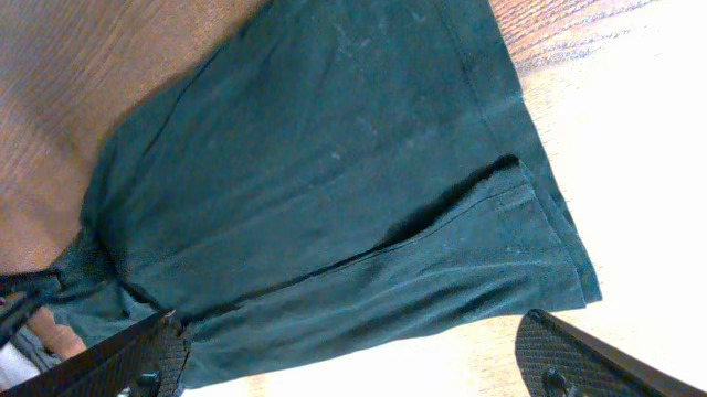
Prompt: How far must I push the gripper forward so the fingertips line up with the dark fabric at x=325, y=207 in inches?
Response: roughly 6.7 in

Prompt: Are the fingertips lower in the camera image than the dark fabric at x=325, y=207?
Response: yes

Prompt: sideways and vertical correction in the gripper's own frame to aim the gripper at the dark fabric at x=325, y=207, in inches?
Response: 0.8 in to the left, then 1.9 in down

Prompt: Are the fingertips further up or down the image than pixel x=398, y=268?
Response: down

